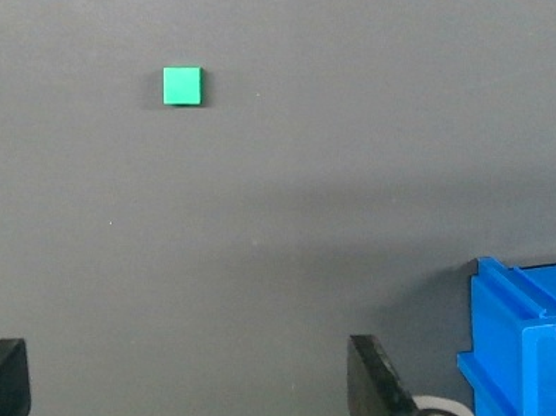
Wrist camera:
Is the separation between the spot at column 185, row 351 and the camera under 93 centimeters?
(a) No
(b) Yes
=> b
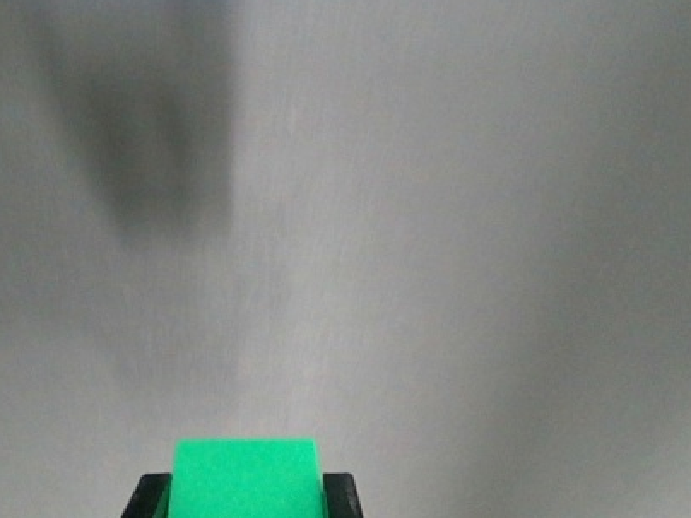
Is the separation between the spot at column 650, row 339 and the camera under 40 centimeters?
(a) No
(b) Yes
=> b
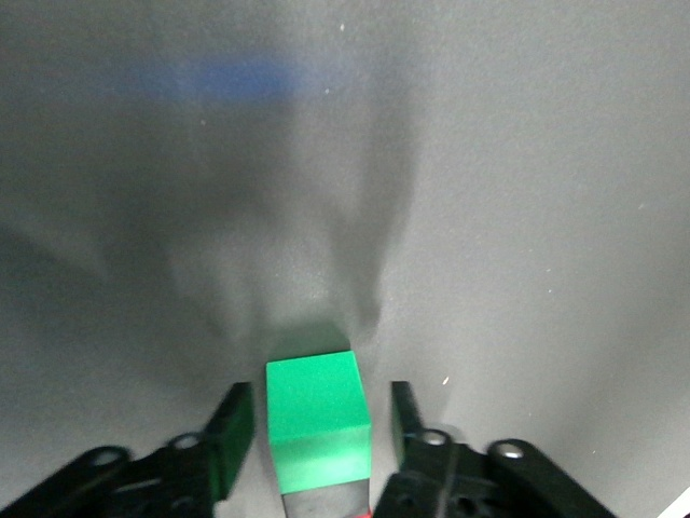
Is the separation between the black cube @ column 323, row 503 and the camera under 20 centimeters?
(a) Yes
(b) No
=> a
